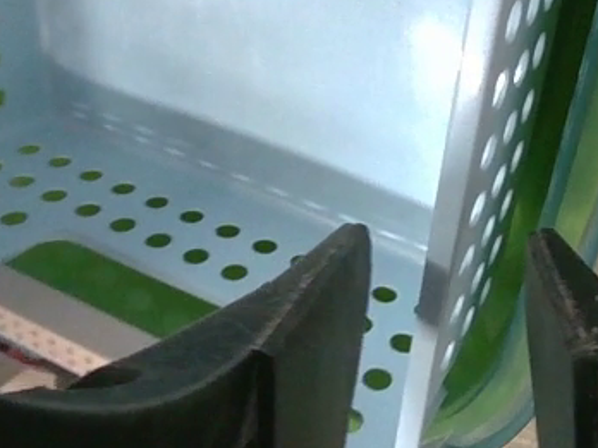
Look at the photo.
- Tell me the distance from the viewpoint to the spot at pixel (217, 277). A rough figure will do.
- 0.24 metres.
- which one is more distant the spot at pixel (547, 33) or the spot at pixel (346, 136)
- The spot at pixel (346, 136).
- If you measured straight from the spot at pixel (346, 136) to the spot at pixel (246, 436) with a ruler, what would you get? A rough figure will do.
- 0.18 metres.
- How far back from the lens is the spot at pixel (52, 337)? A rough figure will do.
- 0.23 metres.
